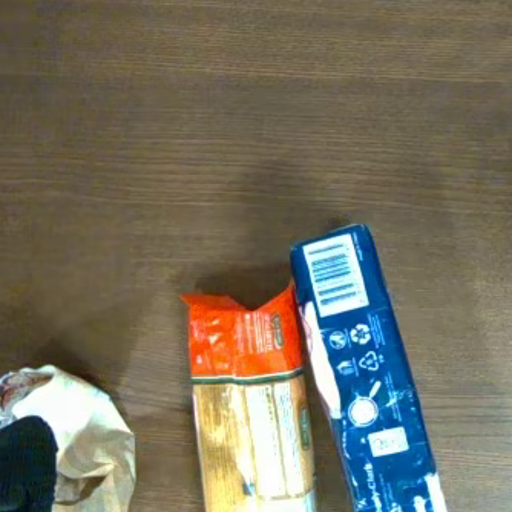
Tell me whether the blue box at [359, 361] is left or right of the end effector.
Right

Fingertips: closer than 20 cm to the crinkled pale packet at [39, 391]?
No

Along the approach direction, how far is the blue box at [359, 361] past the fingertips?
17.5 cm

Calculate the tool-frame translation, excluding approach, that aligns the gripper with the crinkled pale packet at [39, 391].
Left: 19.0 cm and down: 14.4 cm

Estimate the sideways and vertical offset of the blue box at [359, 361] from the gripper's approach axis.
Right: 2.0 cm and down: 11.1 cm

